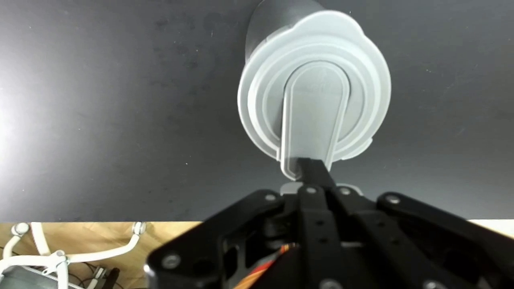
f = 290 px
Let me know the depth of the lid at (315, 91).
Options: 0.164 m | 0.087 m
0.164 m

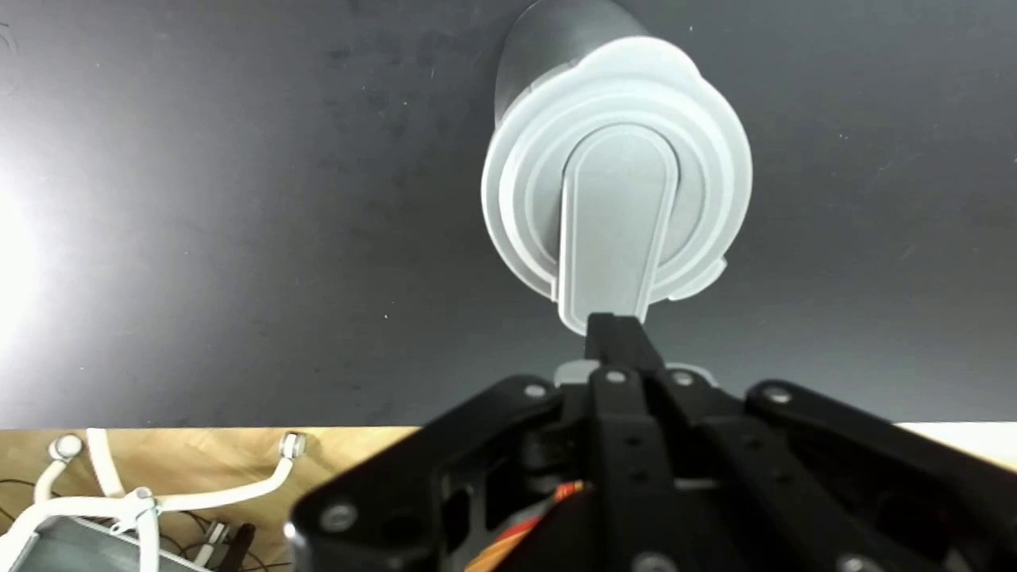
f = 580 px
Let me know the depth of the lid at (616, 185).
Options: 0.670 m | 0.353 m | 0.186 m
0.186 m

